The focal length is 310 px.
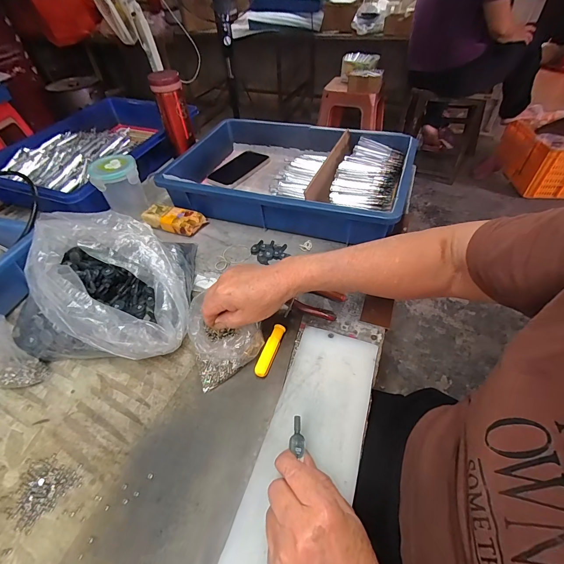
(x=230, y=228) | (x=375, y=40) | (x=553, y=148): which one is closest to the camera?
(x=230, y=228)

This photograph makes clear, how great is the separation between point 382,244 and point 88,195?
0.50 m

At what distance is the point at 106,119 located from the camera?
0.83 meters

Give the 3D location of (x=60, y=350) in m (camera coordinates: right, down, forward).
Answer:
(-0.268, 0.082, 0.375)

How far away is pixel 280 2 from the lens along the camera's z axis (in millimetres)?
1568

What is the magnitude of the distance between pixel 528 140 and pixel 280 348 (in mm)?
1855

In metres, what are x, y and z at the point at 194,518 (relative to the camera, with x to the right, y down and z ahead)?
(-0.079, 0.213, 0.279)

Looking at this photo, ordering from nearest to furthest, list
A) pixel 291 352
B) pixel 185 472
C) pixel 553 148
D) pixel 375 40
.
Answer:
pixel 185 472, pixel 291 352, pixel 553 148, pixel 375 40

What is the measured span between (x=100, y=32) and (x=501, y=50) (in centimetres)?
199.5

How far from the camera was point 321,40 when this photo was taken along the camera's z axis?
1.60 meters

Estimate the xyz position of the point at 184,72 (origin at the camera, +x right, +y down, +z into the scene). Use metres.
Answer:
(-0.581, -1.244, 1.843)

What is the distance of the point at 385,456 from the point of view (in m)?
0.42

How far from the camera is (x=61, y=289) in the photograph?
14.43 inches

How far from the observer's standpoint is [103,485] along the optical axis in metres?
0.30

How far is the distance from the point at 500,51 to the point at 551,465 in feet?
5.06

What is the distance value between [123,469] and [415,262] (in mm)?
363

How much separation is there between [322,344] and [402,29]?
5.362ft

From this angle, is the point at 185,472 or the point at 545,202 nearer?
the point at 185,472

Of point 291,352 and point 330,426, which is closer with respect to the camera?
point 330,426

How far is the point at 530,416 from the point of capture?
0.21 meters

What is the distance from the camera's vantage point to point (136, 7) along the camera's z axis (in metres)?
1.41

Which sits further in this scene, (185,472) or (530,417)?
(185,472)

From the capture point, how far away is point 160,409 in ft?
1.15
